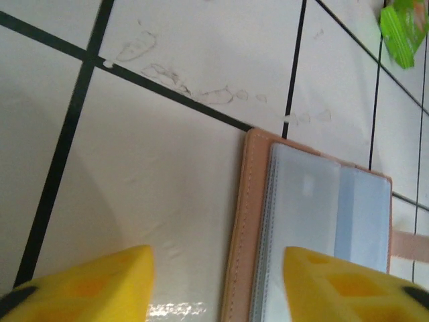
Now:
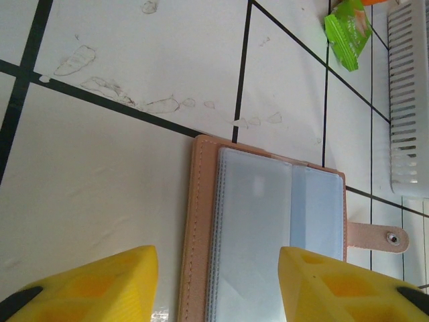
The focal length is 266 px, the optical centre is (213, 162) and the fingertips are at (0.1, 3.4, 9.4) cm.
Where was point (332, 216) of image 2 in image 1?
[378, 222]
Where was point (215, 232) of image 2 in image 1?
[264, 231]
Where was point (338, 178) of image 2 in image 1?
[385, 183]
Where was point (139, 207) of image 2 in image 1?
[191, 200]
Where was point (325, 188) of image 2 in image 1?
[372, 193]
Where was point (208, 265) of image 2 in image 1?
[255, 264]
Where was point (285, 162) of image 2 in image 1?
[334, 162]
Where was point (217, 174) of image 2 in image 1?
[268, 171]
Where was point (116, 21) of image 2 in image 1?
[176, 7]
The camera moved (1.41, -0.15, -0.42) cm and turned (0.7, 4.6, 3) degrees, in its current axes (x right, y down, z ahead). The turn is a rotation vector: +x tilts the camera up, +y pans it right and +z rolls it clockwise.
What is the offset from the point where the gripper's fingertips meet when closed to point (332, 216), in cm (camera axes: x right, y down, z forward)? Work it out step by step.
In image 1: (378, 222)
Lens distortion: small
With the camera's turn undone = (378, 222) rotated by (-0.7, -4.6, -3) degrees = (353, 215)
Disparity in x = 353 - 332 = 21 px
Pixels from centre = 353 - 213 = 140 px
Depth = (focal length × move right - pixels from centre × move ahead) / disparity = (266 × 1.41 - 140 × (-0.42)) / 21 = (375.06 - (-58.8)) / 21 = 433.86 / 21 = 20.7 cm
Right of the camera = (x - centre x) × depth / focal length = (332 - 213) × 20.7 / 266 = 9.3 cm
Down from the camera = (y - centre y) × depth / focal length = (216 - 162) × 20.7 / 266 = 4.2 cm
From the fingertips = (right, down, depth) - fingertips = (9.3, 4.2, 20.7) - (0.1, 3.4, 9.4) = (9.2, 0.8, 11.3) cm
If I closed now, would that point be between the fingertips? no
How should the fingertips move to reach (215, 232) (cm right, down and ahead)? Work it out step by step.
In image 1: (264, 231)
Lens distortion: small
With the camera's turn undone = (264, 231) rotated by (-0.7, -4.6, -3) degrees = (246, 231)
Disparity in x = 246 - 215 = 31 px
Pixels from centre = 246 - 213 = 33 px
Depth = (focal length × move right - pixels from centre × move ahead) / disparity = (266 × 1.41 - 33 × (-0.42)) / 31 = (375.06 - (-13.86)) / 31 = 388.92 / 31 = 12.5 cm
Right of the camera = (x - centre x) × depth / focal length = (215 - 213) × 12.5 / 266 = 0.1 cm
Down from the camera = (y - centre y) × depth / focal length = (232 - 162) × 12.5 / 266 = 3.3 cm
From the fingertips = (right, down, depth) - fingertips = (0.1, 3.3, 12.5) - (0.1, 3.4, 9.4) = (0.0, -0.1, 3.1) cm
If I closed now, would that point be between the fingertips? no
